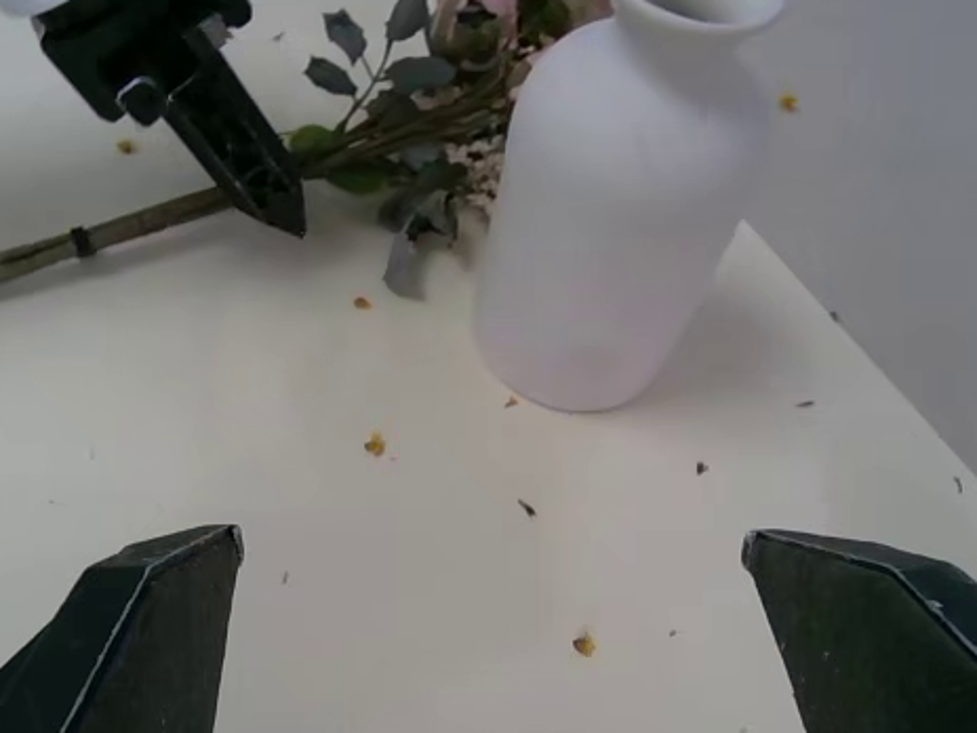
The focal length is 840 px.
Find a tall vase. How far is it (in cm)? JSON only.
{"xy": [641, 121], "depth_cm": 22.7}
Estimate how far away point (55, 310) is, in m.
0.31
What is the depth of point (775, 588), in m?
0.10
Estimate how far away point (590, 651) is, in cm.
26.9
